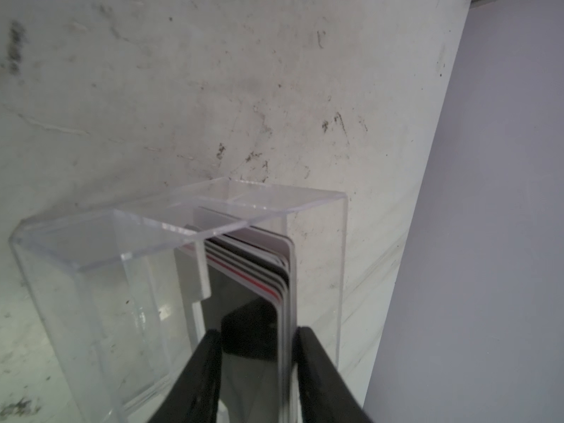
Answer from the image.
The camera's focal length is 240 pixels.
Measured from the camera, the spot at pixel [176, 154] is 11.2 centimeters away.
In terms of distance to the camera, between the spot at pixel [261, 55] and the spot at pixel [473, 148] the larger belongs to the spot at pixel [473, 148].
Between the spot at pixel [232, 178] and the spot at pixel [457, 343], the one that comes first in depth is the spot at pixel [232, 178].
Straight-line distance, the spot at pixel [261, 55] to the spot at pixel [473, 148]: 40.4 centimeters.
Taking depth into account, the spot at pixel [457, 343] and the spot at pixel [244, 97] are 47.2 centimeters apart.
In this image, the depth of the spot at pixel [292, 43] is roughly 14.9 centimeters.
